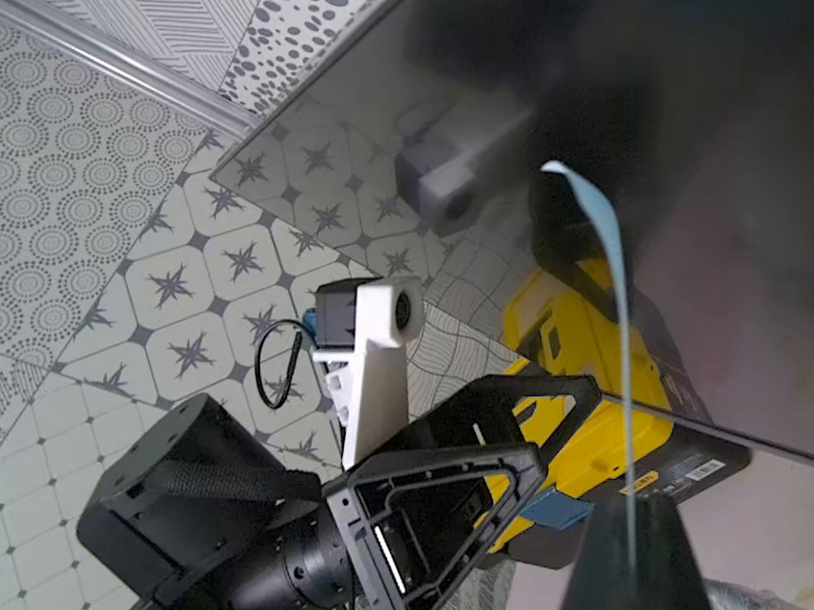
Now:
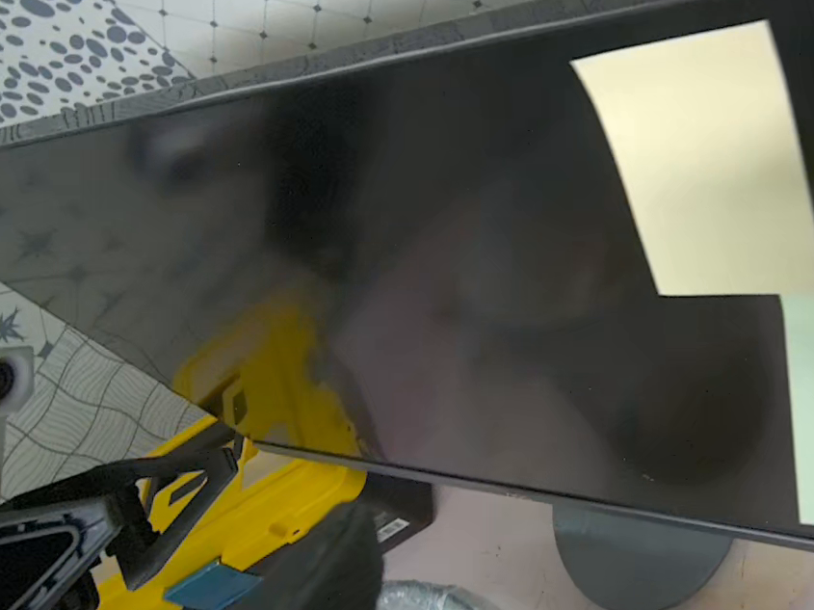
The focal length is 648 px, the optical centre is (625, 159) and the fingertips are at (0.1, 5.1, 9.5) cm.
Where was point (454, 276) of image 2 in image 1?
[736, 209]
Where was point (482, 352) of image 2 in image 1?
[776, 292]
